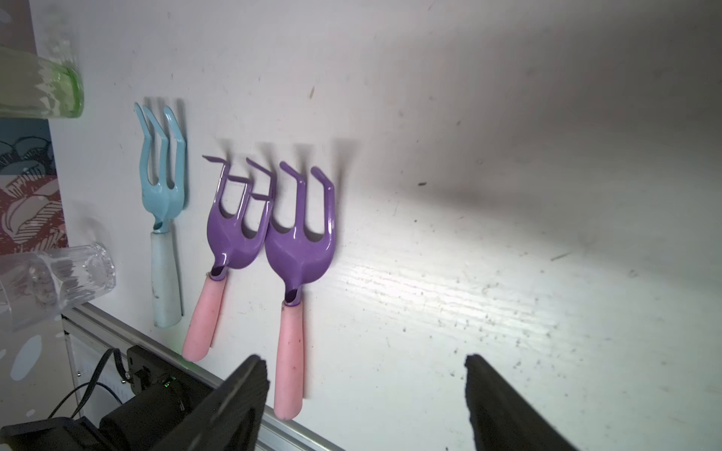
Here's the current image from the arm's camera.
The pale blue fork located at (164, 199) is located 26.9 cm from the end effector's fingertips.
